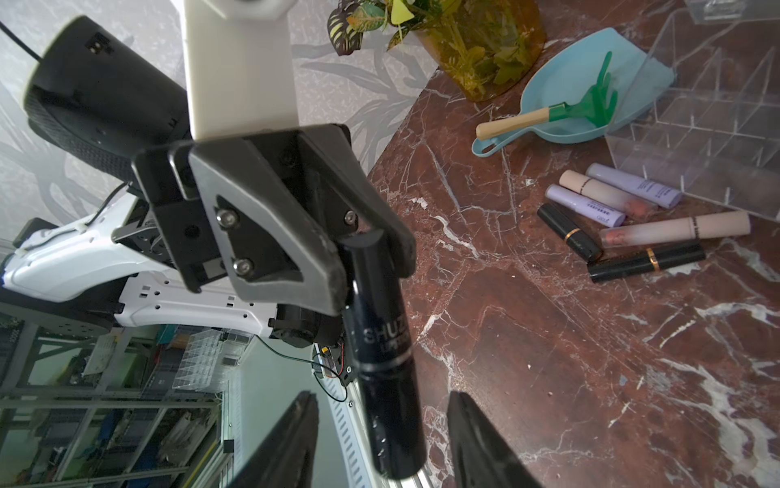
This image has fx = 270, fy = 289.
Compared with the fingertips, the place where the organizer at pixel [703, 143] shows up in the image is higher.
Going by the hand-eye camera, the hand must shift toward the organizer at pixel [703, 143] up.
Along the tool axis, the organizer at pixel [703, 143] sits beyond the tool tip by 8.3 inches.
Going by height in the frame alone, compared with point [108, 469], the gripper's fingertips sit higher.
